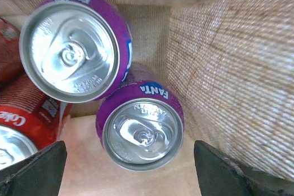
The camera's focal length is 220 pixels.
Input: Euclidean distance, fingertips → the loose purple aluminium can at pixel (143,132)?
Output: Approx. 1.8 cm
